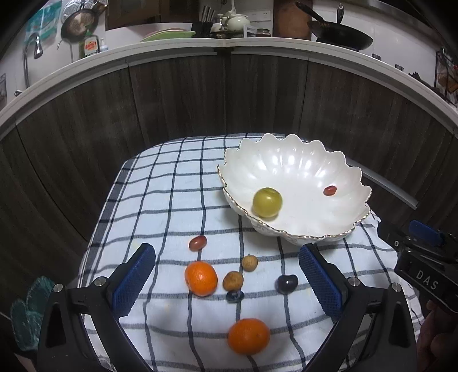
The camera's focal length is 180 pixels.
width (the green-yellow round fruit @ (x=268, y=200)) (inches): 1.8
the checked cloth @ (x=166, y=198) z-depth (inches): 13.0
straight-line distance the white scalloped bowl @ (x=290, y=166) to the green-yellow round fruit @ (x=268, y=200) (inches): 6.4
